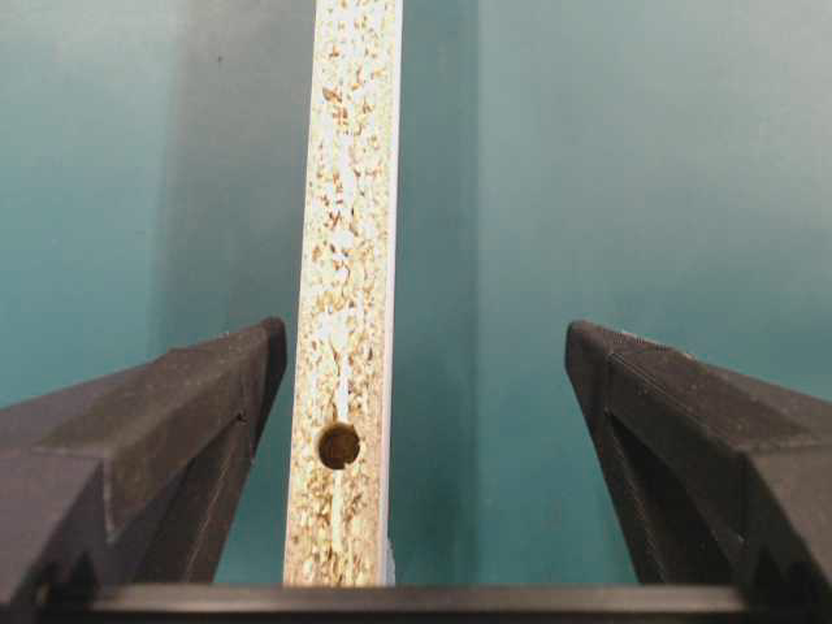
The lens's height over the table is 18.7 centimetres.
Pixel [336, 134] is 5.1 centimetres above the table.
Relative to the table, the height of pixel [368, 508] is 5.2 centimetres.
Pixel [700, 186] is 0.0 centimetres above the table.
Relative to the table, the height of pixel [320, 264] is 5.1 centimetres.
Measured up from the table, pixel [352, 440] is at 4.5 centimetres.
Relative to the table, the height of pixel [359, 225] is 5.1 centimetres.
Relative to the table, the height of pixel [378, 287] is 5.1 centimetres.
